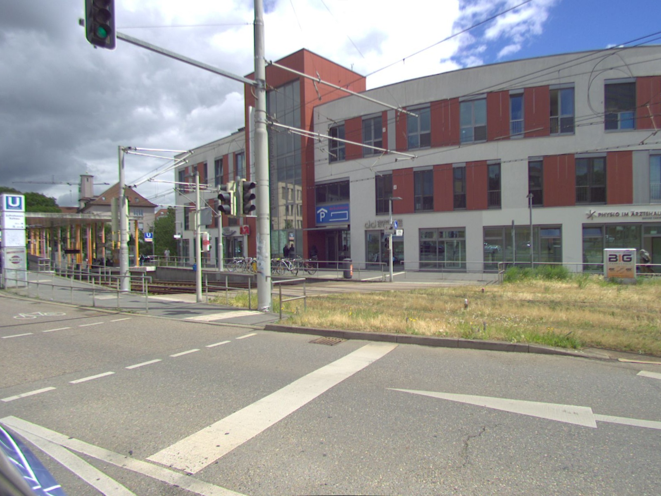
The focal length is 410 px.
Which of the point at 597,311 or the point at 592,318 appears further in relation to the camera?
the point at 597,311

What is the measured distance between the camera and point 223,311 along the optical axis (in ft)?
36.6

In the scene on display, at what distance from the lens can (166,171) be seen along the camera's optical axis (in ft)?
63.5

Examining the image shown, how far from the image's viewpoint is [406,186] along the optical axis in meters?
27.0

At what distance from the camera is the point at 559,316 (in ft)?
28.4

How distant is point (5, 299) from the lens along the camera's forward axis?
51.7 ft

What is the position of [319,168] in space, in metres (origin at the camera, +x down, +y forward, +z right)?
(-5.93, 31.62, -0.84)

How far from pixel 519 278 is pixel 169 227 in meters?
61.2

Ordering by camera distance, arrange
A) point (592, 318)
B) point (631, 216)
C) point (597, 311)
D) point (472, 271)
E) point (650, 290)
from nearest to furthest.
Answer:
point (592, 318) < point (597, 311) < point (650, 290) < point (472, 271) < point (631, 216)

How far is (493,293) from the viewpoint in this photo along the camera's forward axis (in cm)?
1353

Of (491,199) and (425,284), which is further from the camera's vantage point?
(491,199)

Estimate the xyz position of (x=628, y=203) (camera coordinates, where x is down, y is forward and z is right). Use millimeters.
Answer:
(-2384, 22314, 16559)

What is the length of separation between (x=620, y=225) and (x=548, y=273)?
8.24 metres

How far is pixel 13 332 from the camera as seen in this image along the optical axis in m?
8.65

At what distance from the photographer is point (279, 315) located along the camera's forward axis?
10.2 m

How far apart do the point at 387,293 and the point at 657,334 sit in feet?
28.3

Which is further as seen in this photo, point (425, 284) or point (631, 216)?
point (631, 216)

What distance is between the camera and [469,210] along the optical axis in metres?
25.0

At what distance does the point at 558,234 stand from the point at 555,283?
8.52 m

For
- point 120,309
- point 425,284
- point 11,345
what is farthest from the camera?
point 425,284

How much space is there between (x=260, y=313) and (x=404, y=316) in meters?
3.64

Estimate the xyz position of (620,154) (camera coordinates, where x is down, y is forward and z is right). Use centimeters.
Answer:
(-507, 2238, 1617)

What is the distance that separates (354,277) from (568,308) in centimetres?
1473
